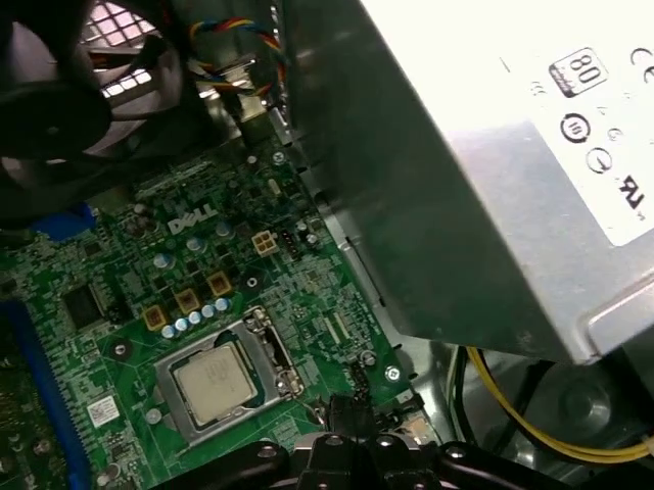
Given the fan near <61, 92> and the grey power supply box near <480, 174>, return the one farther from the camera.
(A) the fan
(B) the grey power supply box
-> A
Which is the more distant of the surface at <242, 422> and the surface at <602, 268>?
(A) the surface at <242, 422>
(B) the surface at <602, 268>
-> A
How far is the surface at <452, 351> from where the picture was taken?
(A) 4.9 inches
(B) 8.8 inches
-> B
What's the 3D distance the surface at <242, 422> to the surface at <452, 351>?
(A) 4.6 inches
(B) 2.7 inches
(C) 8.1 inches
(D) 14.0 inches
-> A
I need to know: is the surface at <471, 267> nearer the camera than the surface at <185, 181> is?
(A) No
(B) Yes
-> B
